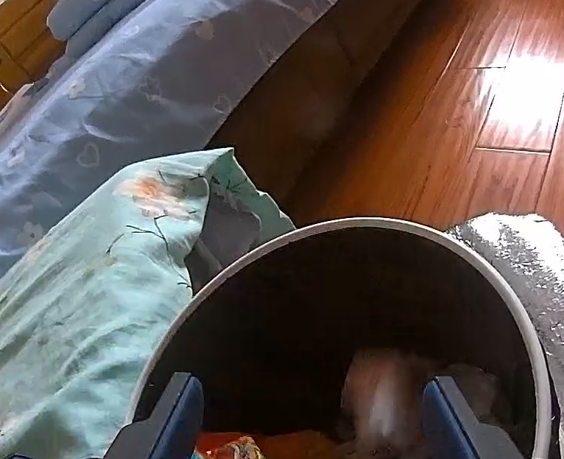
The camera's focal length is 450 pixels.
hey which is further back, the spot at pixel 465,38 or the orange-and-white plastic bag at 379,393 The spot at pixel 465,38
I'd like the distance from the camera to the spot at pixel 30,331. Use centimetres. 31.3 cm
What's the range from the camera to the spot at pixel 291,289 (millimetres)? 251 mm
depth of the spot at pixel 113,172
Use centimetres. 66.7 cm
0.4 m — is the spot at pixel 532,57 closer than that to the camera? No
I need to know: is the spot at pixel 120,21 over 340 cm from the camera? No
